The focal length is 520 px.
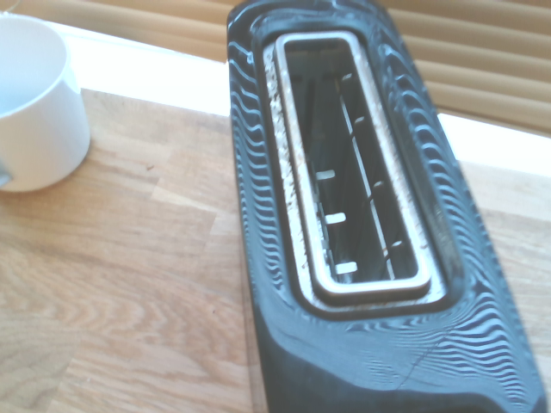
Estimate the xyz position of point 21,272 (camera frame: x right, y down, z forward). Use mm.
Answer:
(-172, 48, 356)

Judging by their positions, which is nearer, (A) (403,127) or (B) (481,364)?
(B) (481,364)

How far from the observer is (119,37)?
0.515 meters

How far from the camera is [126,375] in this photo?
1.043 feet

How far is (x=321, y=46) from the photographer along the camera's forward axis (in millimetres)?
253

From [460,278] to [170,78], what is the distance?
0.361 metres

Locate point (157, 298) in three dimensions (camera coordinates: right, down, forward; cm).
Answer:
(-7.9, 6.4, 34.7)

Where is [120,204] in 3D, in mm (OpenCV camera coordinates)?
(-116, 2, 389)

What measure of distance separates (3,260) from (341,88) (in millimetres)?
261

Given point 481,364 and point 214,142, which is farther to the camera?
point 214,142

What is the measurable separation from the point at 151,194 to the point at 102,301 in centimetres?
8.9

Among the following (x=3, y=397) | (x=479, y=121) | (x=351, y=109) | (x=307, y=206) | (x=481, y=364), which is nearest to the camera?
(x=481, y=364)

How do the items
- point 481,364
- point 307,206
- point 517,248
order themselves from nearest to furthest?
point 481,364 → point 307,206 → point 517,248

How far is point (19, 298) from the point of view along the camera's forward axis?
345mm

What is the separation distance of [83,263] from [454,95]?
345 millimetres

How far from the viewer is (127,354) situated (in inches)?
12.80

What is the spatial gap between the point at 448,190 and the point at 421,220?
17 millimetres

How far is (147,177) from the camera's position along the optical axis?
0.404m

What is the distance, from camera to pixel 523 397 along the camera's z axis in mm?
152

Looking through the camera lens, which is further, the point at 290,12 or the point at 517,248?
the point at 517,248

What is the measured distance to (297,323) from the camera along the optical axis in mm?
164

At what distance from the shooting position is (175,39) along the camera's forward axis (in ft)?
1.646

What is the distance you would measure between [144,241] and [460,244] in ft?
0.811
